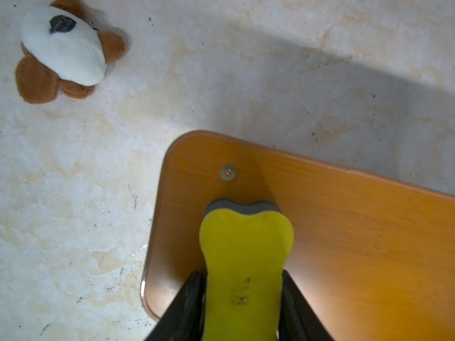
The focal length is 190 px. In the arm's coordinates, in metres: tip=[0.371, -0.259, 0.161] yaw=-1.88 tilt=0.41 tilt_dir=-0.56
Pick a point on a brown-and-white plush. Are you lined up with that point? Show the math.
Brown-and-white plush: at (62, 51)
Going straight down, the gripper lands at: (242, 279)
Error right in the image ≈ -0.157 m
Error up in the image ≈ 0.153 m
Image right, in the arm's axes = (cos(yaw), sin(yaw)) = (cos(-1.88), sin(-1.88)) = (-0.304, -0.953)
Image up, in the arm's axes = (-sin(yaw), cos(yaw)) = (0.953, -0.304)
Move = error right × image right + error up × image up = -0.157 × (-0.304, -0.953) + 0.153 × (0.953, -0.304) = (0.194, 0.103) m
Goal = tip + move = (0.371, -0.259) + (0.194, 0.103) = (0.565, -0.156) m
Length of the move = √(0.194² + 0.103²) = 0.220 m
Lined up (within 0.02 m)? 0.220 ≥ 0.02, so no
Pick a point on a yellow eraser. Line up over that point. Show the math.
Yellow eraser: at (245, 244)
Going straight down, the gripper lands at: (242, 279)
Error right in the image ≈ -0.001 m
Error up in the image ≈ 0.026 m
Image right, in the arm's axes = (cos(yaw), sin(yaw)) = (cos(-1.88), sin(-1.88)) = (-0.304, -0.953)
Image up, in the arm's axes = (-sin(yaw), cos(yaw)) = (0.953, -0.304)
Move = error right × image right + error up × image up = -0.001 × (-0.304, -0.953) + 0.026 × (0.953, -0.304) = (0.025, -0.007) m
Goal = tip + move = (0.371, -0.259) + (0.025, -0.007) = (0.396, -0.266) m
Length of the move = √(0.025² + (-0.007)²) = 0.026 m
Lined up before the move (within 0.02 m)? 0.026 ≥ 0.02, so no
